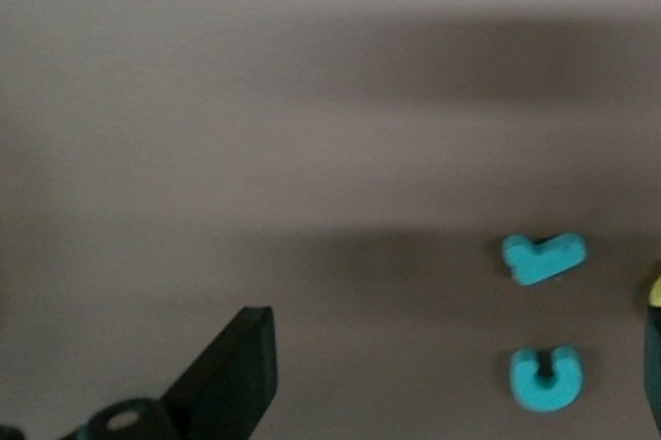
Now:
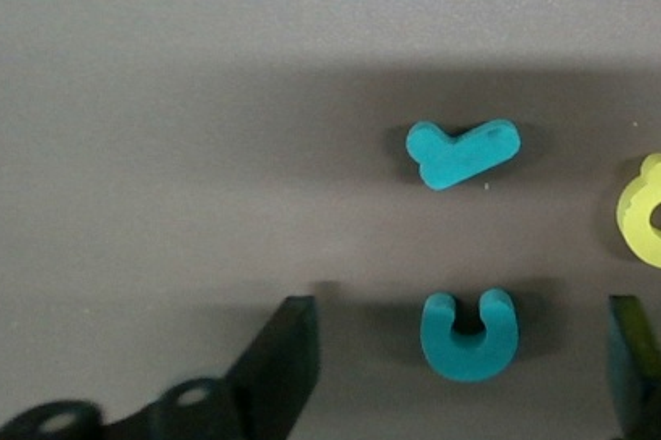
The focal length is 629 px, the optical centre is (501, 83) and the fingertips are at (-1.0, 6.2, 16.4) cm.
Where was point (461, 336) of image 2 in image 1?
[541, 379]
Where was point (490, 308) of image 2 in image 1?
[561, 358]
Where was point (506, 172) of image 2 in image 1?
[574, 272]
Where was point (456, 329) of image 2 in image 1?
[537, 374]
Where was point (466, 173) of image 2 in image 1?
[546, 274]
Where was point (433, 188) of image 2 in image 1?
[523, 284]
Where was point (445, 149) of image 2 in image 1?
[532, 258]
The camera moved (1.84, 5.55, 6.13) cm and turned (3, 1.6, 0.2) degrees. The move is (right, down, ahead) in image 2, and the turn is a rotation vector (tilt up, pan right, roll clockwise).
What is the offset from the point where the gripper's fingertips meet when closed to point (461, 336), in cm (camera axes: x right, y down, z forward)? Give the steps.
Match in image 1: (541, 379)
Lens distortion: small
Without the rotation = (541, 379) rotated by (-3, -1.6, -0.2) degrees = (525, 420)
Disparity in y = 420 − 336 = 84 px
Pixels from centre = 420 − 83 = 337 px
Depth = (focal length × move down − pixels from centre × move ahead) ÷ disparity = (629 × 5.55 − 337 × 6.13) ÷ 84 = (3490.95 − 2065.81) ÷ 84 = 1425.14 ÷ 84 = 17.0 cm
Right of the camera = (x − centre x) × depth ÷ focal length = (461 − 501) × 17.0 ÷ 629 = -1.1 cm
Down from the camera = (y − centre y) × depth ÷ focal length = (336 − 83) × 17.0 ÷ 629 = 6.8 cm
Offset = (right, down, depth) − fingertips = (-1.1, 6.8, 17.0) − (-1.0, 6.2, 16.4) = (-0.1, 0.6, 0.6) cm
If I closed now, would that point be between the fingertips? yes
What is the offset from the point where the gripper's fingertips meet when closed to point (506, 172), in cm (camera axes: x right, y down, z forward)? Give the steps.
Match in image 1: (574, 272)
Lens distortion: small
Without the rotation = (574, 272) rotated by (-3, -1.6, -0.2) degrees = (558, 308)
Disparity in y = 308 − 172 = 136 px
Pixels from centre = 308 − 83 = 225 px
Depth = (focal length × move down − pixels from centre × move ahead) ÷ disparity = (629 × 5.55 − 225 × 6.13) ÷ 136 = (3490.95 − 1379.25) ÷ 136 = 2111.7 ÷ 136 = 15.5 cm
Right of the camera = (x − centre x) × depth ÷ focal length = (506 − 501) × 15.5 ÷ 629 = 0.1 cm
Down from the camera = (y − centre y) × depth ÷ focal length = (172 − 83) × 15.5 ÷ 629 = 2.2 cm
Offset = (right, down, depth) − fingertips = (0.1, 2.2, 15.5) − (-1.0, 6.2, 16.4) = (1.1, -4.0, -0.9) cm
If I closed now, would that point be between the fingertips? no
